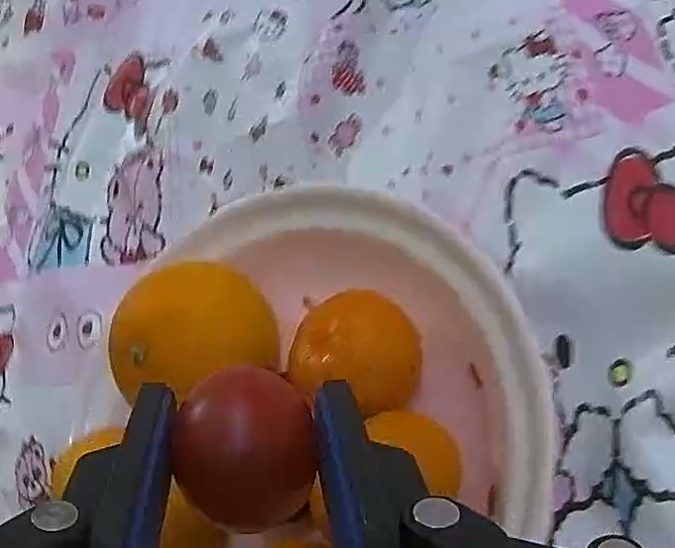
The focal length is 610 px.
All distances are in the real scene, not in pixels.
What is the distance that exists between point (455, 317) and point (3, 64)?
1.230ft

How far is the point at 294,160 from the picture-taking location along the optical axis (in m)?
0.240

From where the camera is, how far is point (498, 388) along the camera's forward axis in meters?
0.170

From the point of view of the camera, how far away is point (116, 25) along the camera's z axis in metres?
0.349

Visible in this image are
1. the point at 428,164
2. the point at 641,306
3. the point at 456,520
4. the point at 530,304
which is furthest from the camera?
the point at 428,164

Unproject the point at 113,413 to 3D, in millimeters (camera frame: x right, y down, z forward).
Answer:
(-94, 60, 243)

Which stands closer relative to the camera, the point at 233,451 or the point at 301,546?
the point at 233,451

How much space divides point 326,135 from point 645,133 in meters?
0.123

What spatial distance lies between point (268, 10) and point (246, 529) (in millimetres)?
227

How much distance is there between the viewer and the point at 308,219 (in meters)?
0.222

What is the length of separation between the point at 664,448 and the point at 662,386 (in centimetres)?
1.7

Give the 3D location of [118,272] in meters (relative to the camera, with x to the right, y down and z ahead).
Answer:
(-0.102, -0.001, 0.274)

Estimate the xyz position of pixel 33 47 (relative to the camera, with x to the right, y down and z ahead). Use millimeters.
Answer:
(-211, -161, 371)

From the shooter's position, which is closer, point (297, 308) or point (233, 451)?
point (233, 451)

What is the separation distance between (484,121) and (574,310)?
2.90 inches

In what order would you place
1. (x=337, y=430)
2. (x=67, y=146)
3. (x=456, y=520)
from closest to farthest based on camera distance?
(x=456, y=520)
(x=337, y=430)
(x=67, y=146)

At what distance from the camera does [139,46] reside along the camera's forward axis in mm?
323

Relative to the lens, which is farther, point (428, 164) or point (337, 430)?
point (428, 164)

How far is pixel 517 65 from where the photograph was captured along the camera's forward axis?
0.663ft

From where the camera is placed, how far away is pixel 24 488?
26.0 cm

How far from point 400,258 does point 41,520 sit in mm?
148

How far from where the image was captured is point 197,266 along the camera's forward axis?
215 millimetres

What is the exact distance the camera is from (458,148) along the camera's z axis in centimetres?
20.8
